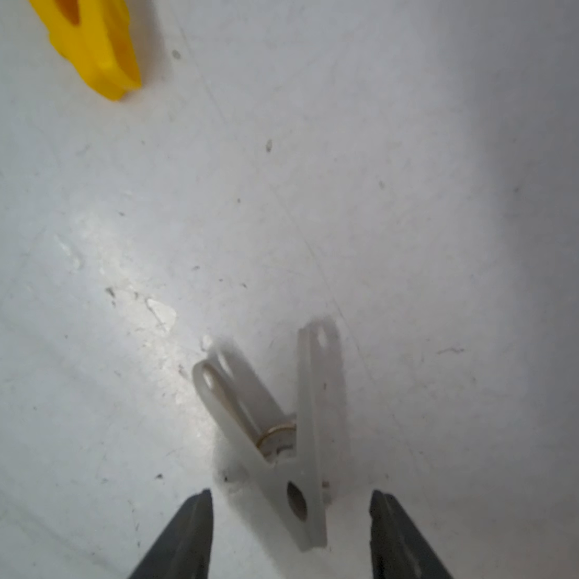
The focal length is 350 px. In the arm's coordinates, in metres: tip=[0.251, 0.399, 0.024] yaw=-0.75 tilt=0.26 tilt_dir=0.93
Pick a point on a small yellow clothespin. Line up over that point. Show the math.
Small yellow clothespin: pixel (89, 24)
Where the gripper would land: (295, 514)
Error right in the image ≈ -0.043 m
Error up in the image ≈ 0.108 m
Image right, in the arm's axes = (cos(yaw), sin(yaw)) = (cos(-0.75), sin(-0.75)) = (0.732, -0.682)
Image up, in the arm's axes = (-sin(yaw), cos(yaw)) = (0.682, 0.732)
Move = error right × image right + error up × image up = -0.043 × (0.732, -0.682) + 0.108 × (0.682, 0.732) = (0.042, 0.108) m
Target = tip + move = (0.251, 0.399) + (0.042, 0.108) = (0.293, 0.507) m
Distance to move = √(0.042² + 0.108²) = 0.116 m
Lined up to begin with (within 0.02 m)? 0.116 ≥ 0.02, so no
